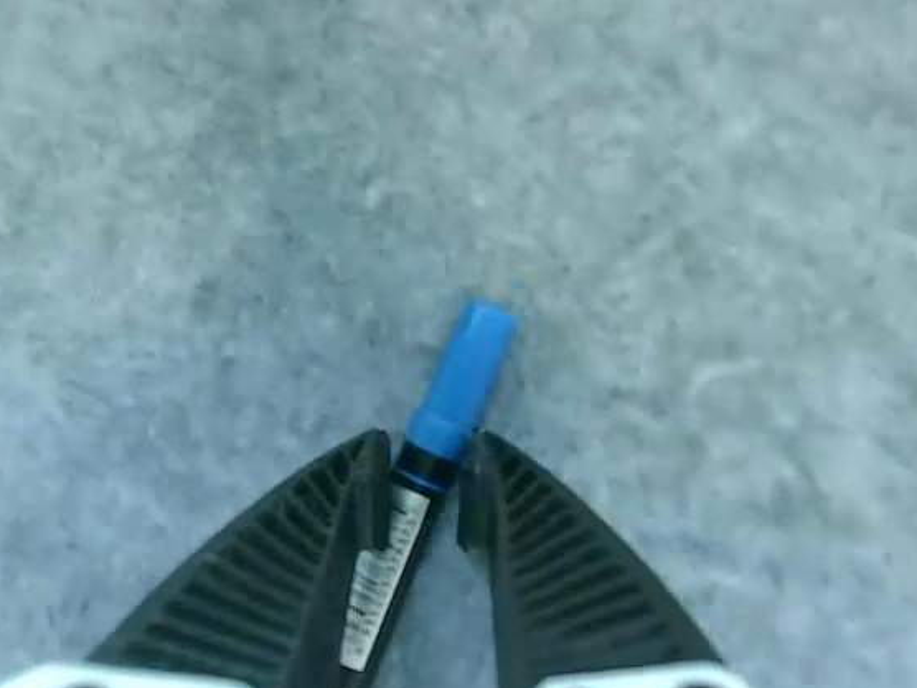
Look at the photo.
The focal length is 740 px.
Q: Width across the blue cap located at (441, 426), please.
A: about 10 mm
